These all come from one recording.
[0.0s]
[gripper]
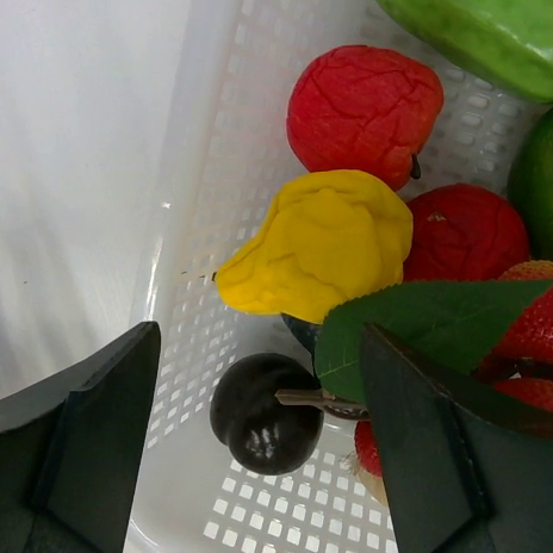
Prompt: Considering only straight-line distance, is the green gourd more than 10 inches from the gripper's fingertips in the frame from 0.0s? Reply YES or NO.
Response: NO

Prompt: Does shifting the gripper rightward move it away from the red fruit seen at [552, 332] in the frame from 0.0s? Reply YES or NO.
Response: NO

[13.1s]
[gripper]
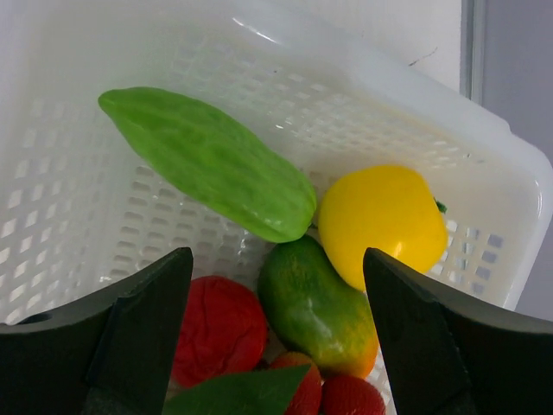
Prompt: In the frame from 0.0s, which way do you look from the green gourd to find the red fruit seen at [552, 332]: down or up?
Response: Down

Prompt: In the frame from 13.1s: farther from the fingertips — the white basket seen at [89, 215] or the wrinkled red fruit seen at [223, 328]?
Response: The white basket

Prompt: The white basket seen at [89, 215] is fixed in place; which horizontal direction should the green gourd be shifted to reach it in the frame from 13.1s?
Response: Left

